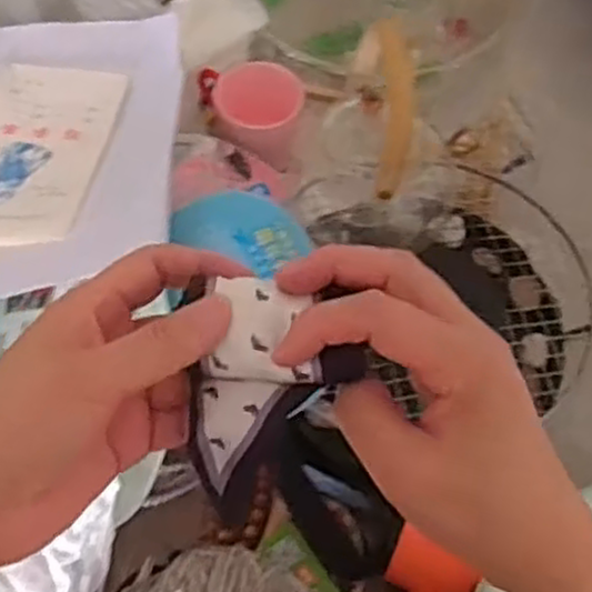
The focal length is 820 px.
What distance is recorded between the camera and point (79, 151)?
70.1 cm

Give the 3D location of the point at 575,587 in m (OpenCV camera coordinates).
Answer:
(0.098, 0.101, 0.295)

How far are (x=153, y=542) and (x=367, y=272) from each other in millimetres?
434

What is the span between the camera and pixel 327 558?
0.607 meters

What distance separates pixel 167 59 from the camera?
2.419 ft

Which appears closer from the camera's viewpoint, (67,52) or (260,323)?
(260,323)

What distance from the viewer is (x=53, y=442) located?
28.1 centimetres

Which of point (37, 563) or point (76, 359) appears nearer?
point (76, 359)

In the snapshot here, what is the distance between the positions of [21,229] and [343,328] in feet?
1.493

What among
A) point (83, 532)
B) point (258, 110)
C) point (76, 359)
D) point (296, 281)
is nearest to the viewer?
point (76, 359)

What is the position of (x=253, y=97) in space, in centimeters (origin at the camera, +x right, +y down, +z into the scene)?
(-4.0, -18.9, 76.2)

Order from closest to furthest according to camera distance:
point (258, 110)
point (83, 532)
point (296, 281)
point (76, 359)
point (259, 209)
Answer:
point (76, 359) < point (296, 281) < point (83, 532) < point (259, 209) < point (258, 110)

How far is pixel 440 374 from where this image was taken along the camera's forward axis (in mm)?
287

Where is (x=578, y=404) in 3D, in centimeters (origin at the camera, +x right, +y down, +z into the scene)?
(25.3, 9.7, 74.8)

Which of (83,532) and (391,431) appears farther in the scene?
(83,532)

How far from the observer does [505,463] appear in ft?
0.957

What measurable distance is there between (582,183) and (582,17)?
1.224 ft

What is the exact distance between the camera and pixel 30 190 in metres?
0.686

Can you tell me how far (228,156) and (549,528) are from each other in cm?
53.2

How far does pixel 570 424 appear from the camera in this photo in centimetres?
74.1

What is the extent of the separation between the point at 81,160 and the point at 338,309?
46.5 centimetres

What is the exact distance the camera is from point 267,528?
23.63 inches

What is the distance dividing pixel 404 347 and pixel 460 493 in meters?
0.054
